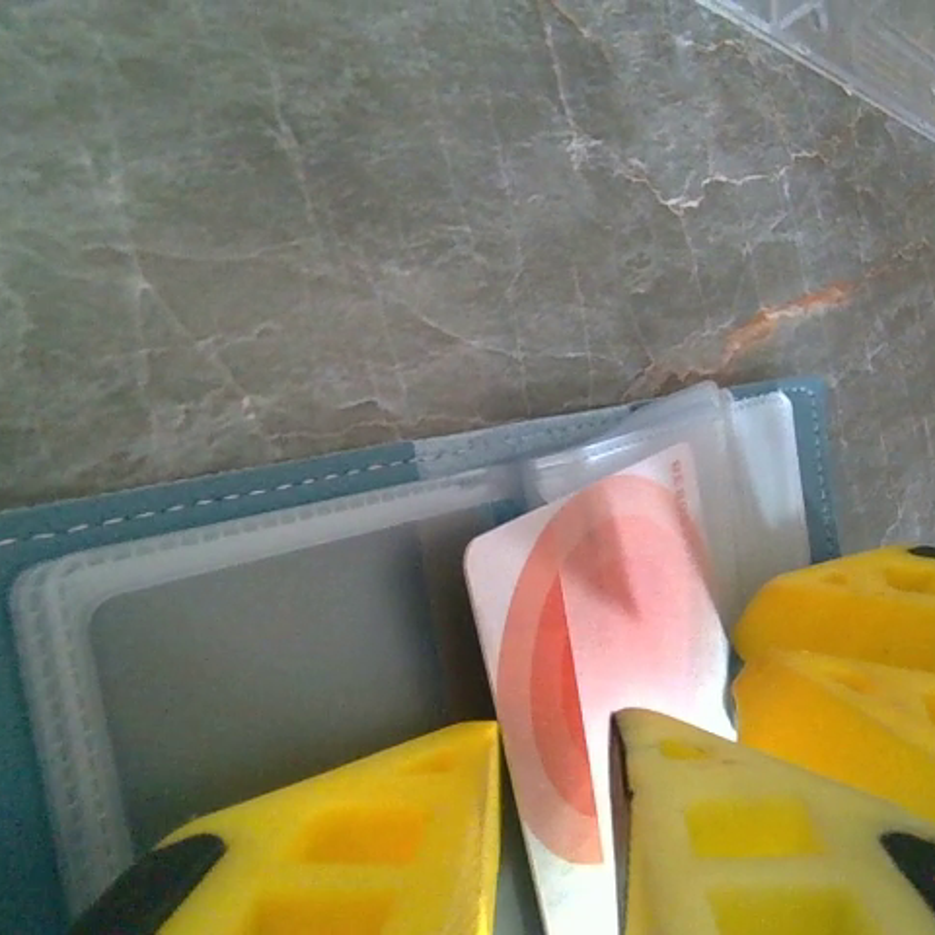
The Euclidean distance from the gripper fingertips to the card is 1.2 in.
